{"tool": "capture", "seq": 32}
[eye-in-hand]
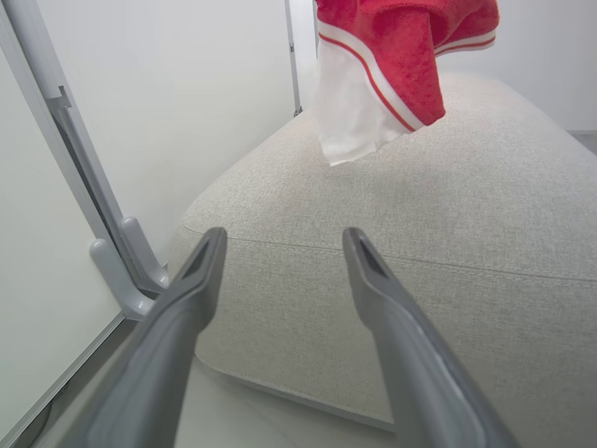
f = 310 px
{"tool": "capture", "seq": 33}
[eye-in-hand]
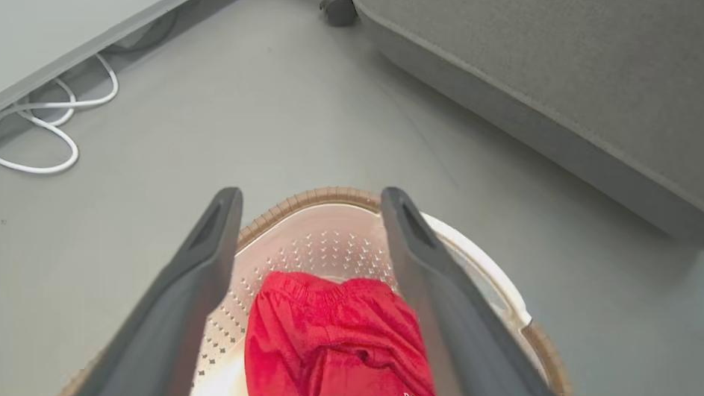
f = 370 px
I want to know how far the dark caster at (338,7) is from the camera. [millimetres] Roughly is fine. Roughly 562 millimetres.
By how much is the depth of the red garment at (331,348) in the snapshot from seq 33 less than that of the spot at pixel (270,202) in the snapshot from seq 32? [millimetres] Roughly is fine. 79 millimetres.
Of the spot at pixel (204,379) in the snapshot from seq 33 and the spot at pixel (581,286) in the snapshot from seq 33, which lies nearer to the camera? The spot at pixel (204,379) in the snapshot from seq 33.
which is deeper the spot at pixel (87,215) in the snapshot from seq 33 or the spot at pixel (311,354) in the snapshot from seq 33 The spot at pixel (87,215) in the snapshot from seq 33.
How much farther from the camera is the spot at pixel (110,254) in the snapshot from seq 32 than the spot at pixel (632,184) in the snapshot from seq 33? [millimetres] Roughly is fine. 203 millimetres.
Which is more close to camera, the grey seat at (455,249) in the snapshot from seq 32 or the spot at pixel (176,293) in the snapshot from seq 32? The spot at pixel (176,293) in the snapshot from seq 32.
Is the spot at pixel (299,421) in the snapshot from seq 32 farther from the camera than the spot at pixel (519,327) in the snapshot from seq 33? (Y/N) Y.
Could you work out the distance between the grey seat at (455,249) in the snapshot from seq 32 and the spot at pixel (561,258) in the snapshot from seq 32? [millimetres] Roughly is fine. Roughly 77 millimetres.
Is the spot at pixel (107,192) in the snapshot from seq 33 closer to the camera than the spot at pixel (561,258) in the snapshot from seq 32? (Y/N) N.
